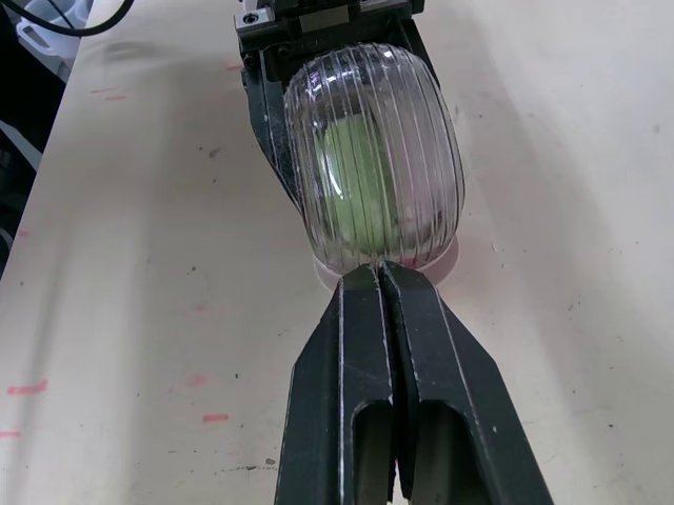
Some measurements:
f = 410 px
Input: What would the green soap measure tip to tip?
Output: 3.8 cm.
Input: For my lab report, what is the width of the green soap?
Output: 1.9 cm.
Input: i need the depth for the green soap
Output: 11.1 cm.
